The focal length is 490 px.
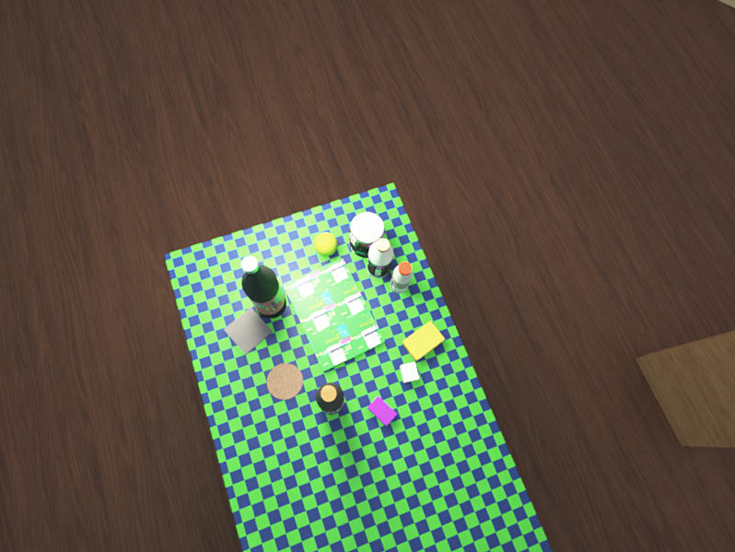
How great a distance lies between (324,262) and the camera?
1264mm

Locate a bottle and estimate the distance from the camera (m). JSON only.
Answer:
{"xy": [379, 258], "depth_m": 1.136}

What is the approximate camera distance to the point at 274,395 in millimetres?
1150

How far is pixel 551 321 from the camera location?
219.5 centimetres

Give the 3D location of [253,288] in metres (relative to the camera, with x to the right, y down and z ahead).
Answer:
(-0.236, 0.027, 1.011)

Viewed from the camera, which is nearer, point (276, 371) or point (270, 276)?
point (270, 276)

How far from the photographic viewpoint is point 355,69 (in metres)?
2.575

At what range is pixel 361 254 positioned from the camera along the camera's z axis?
1249mm

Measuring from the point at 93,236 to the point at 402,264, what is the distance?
5.662ft

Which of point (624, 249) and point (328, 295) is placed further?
point (624, 249)

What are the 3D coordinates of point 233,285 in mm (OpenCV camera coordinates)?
(-339, 23, 1234)

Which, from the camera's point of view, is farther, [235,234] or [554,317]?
[554,317]

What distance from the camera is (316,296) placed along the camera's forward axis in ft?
3.995

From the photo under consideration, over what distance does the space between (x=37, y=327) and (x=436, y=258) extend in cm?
176.4

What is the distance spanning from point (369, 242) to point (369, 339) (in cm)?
23.6

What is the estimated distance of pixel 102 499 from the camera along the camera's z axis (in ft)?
6.193

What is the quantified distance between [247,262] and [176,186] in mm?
1586

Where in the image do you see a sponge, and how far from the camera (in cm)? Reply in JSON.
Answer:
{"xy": [423, 341], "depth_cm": 118.2}

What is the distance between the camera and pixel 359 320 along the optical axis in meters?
1.204
